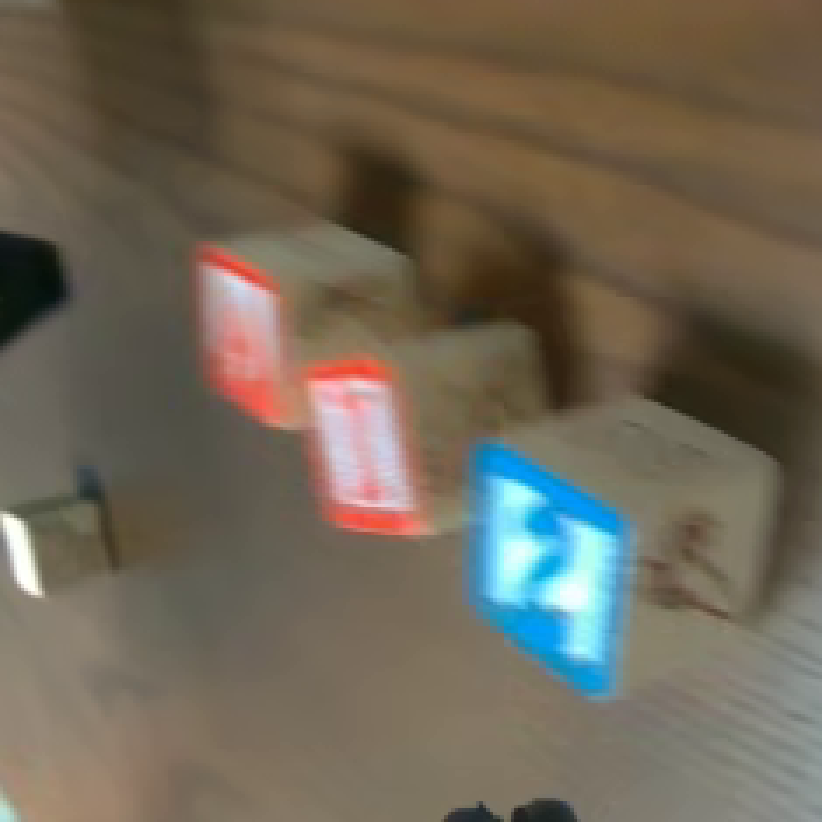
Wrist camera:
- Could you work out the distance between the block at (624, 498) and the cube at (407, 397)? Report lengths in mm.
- 48 mm.
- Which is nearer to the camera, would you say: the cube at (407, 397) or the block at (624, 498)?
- The block.
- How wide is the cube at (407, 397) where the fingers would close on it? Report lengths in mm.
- 40 mm.
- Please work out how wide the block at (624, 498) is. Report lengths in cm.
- 4.2 cm.
